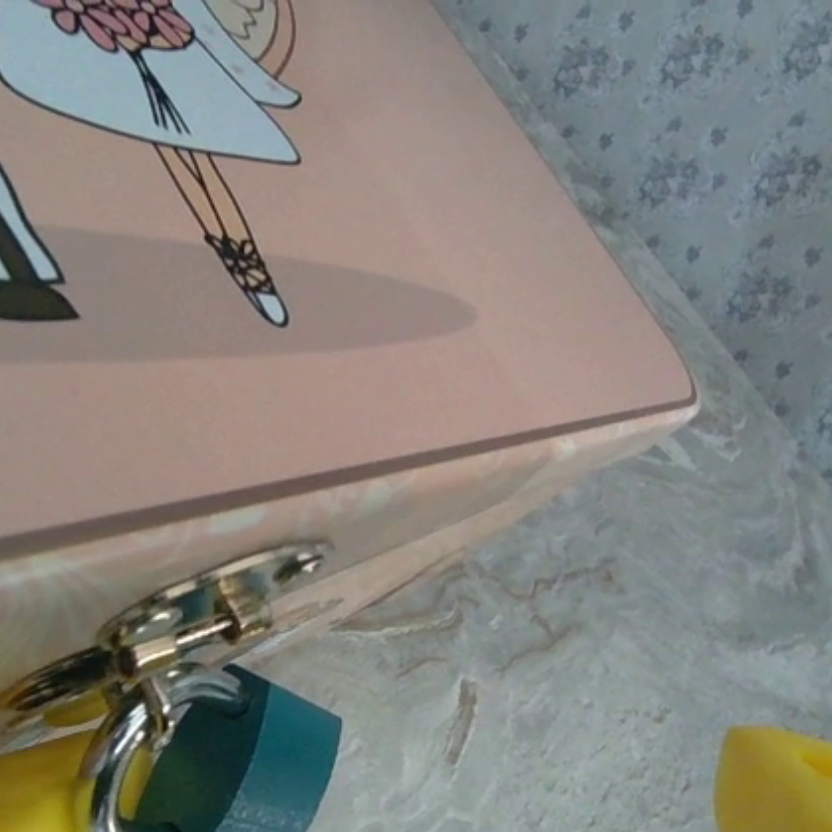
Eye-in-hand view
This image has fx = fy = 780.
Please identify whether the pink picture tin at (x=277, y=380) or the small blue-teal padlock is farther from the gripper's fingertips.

pink picture tin

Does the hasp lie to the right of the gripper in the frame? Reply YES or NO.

NO

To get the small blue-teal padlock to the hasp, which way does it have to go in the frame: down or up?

up

